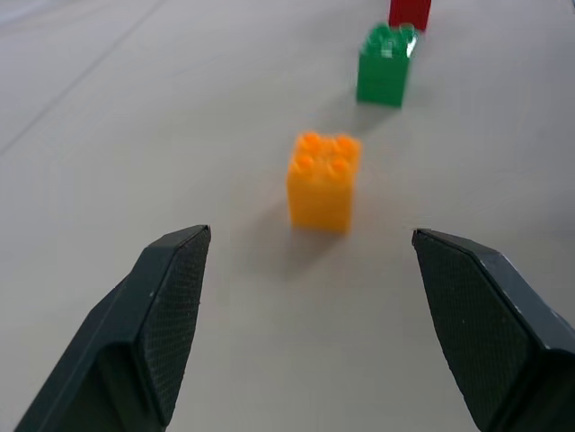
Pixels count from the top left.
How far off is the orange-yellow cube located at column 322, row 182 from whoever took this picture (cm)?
Close to 17 cm.
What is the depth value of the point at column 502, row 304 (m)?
Roughly 0.06 m.
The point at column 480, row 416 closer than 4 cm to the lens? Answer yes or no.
no
